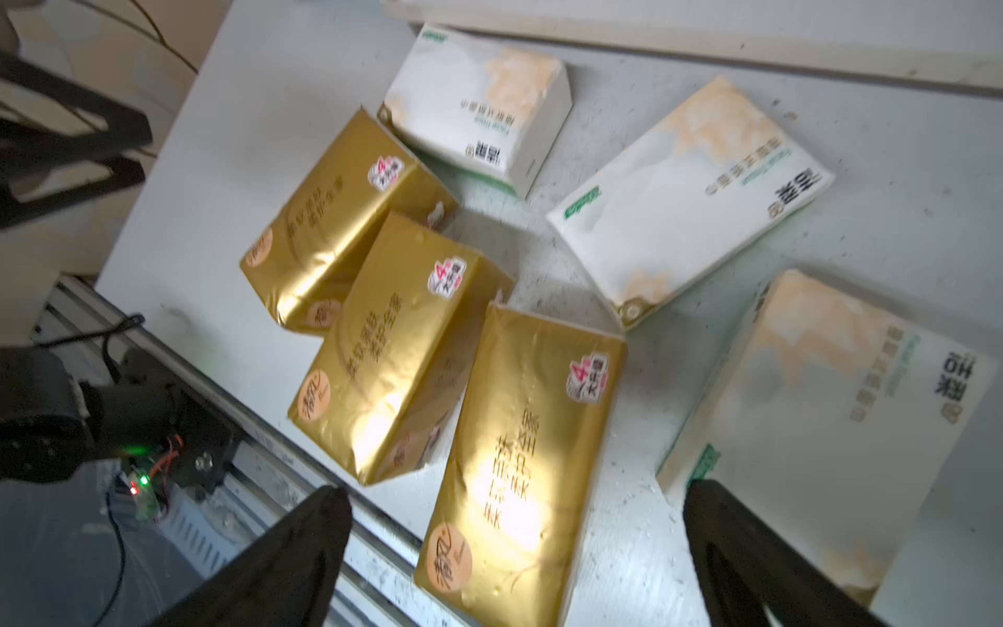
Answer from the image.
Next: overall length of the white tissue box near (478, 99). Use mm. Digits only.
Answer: 140
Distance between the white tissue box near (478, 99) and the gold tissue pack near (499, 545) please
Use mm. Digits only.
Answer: 278
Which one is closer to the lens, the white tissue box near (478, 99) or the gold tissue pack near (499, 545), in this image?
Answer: gold tissue pack
